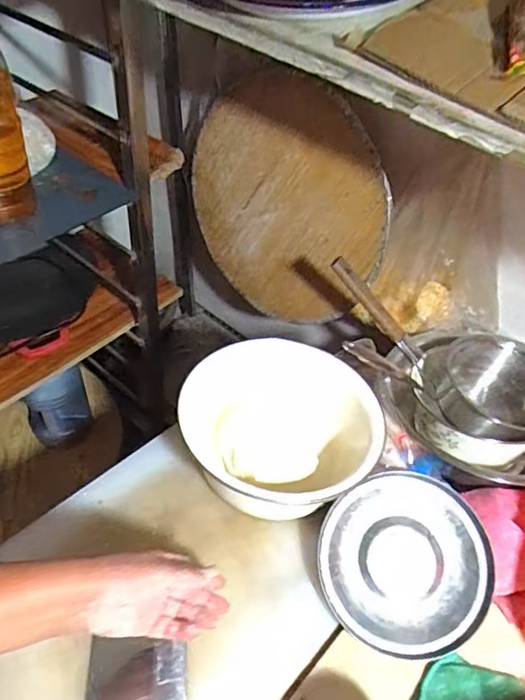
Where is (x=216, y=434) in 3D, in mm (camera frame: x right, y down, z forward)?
(-70, 129, 824)

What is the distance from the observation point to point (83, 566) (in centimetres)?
46.0

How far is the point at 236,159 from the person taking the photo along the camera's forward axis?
3.299 ft

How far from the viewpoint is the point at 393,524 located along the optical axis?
68.1cm

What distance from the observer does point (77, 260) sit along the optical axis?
109.3 centimetres

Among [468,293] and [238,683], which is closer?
[238,683]

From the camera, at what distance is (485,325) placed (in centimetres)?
90.5

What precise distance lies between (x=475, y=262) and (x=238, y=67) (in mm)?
532

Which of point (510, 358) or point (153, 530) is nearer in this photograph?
point (153, 530)

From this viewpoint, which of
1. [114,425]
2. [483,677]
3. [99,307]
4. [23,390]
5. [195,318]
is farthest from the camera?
[195,318]

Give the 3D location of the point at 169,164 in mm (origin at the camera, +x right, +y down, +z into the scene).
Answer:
(-159, -318, 921)

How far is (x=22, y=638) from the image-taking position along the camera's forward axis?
0.42 meters

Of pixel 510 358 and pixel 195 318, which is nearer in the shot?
pixel 510 358

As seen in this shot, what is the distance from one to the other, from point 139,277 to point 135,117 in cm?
37.2

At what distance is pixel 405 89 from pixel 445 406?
1.539 ft

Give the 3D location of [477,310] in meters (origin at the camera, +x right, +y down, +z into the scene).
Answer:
(0.361, -0.066, 0.904)

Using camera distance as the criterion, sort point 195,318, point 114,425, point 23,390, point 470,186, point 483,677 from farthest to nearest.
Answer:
point 195,318 → point 114,425 → point 23,390 → point 470,186 → point 483,677

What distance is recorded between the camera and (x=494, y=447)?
2.498 ft

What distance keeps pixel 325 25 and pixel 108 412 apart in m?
1.01

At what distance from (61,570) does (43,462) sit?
34.51 inches

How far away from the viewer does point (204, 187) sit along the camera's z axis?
3.553 feet

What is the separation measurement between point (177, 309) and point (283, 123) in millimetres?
731

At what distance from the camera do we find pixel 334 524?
26.69 inches
